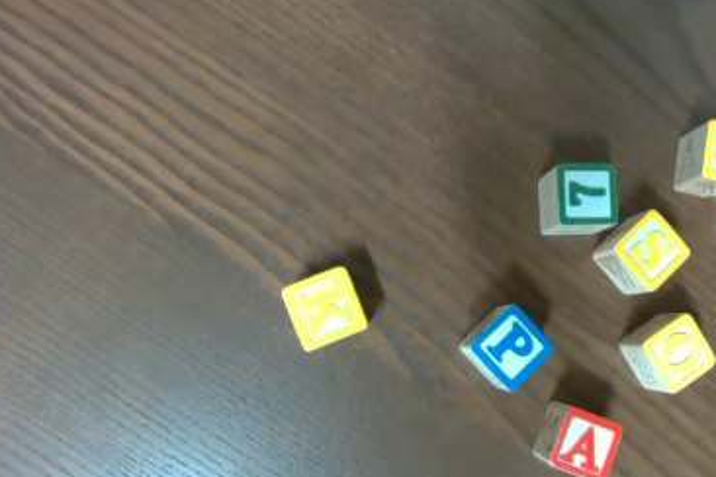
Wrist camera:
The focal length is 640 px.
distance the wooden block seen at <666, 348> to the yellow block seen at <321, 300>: 16.5 centimeters.
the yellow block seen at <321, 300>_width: 3.1 centimeters.
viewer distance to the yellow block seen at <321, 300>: 28.1 centimeters.
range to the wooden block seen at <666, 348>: 30.7 centimeters.
